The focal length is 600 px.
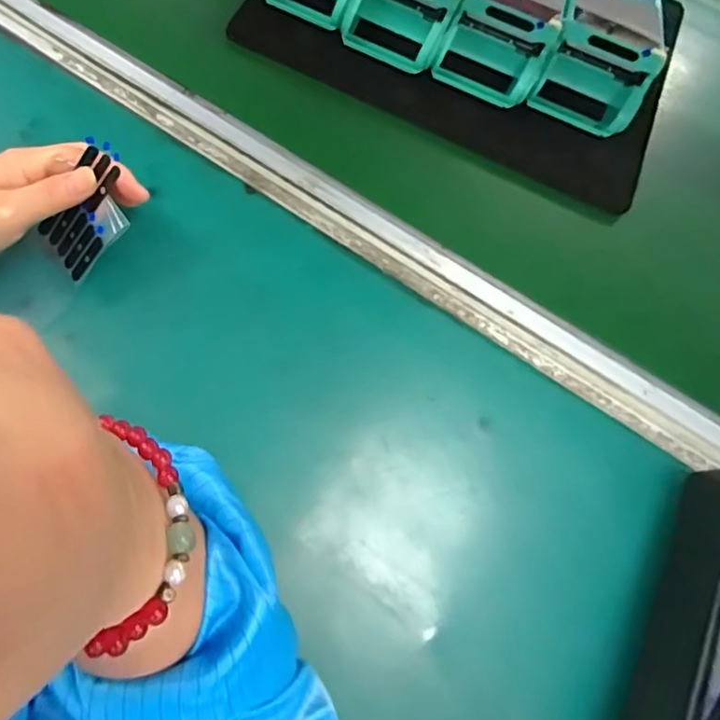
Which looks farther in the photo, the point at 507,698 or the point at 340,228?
the point at 340,228

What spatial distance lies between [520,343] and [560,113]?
0.195 metres

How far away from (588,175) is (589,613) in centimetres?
29.8

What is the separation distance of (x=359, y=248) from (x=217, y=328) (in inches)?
4.57

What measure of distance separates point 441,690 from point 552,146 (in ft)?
1.224

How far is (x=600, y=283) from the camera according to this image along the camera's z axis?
50.7cm

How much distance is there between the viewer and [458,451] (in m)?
0.412

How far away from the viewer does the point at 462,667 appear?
1.250 ft

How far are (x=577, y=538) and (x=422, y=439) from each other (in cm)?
9.7

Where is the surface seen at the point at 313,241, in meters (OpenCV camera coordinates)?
(-0.034, -0.087, 0.417)

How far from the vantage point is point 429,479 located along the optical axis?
0.404m

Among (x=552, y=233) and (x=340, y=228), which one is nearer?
(x=340, y=228)

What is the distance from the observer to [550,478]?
16.34 inches

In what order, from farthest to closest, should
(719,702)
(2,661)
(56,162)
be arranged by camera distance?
(719,702) > (56,162) > (2,661)

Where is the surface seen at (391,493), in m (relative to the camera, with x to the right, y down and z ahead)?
(0.014, 0.074, 0.399)

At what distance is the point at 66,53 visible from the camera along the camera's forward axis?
0.403 metres

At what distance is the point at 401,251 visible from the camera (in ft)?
1.435

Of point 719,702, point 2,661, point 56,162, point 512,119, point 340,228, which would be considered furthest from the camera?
point 512,119

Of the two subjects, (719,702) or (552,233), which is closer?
(719,702)

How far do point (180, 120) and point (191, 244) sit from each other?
0.107 metres

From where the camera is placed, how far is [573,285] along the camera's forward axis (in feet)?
1.636

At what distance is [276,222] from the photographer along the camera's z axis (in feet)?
1.355

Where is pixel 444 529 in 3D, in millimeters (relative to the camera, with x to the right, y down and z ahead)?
(44, 92, 397)
